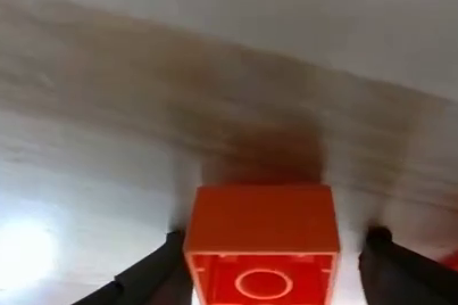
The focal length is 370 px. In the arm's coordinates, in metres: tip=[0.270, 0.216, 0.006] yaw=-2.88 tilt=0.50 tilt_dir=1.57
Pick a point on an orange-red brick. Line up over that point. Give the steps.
Orange-red brick: pixel (263, 278)
Spot straight below the gripper: (276, 251)
Offset right in the image ~ -0.002 m
Offset up in the image ~ 0.014 m, after correcting for the viewing angle (in raw pixels, the point is below the landing spot)
Image right, in the arm's axes = (cos(yaw), sin(yaw)) = (cos(-2.88), sin(-2.88)) = (-0.966, -0.259)
Image up, in the arm's axes = (-sin(yaw), cos(yaw)) = (0.259, -0.966)
Move = offset right * image right + offset up * image up = -0.002 * (-0.966, -0.259) + 0.014 * (0.259, -0.966) = (0.006, -0.013) m
New position = tip + move = (0.270, 0.216) + (0.006, -0.013) = (0.276, 0.203) m
Length of the move = sqrt(0.006**2 + (-0.013)**2) = 0.014 m
Lined up before the move (within 0.02 m)? 0.014 < 0.02, so yes
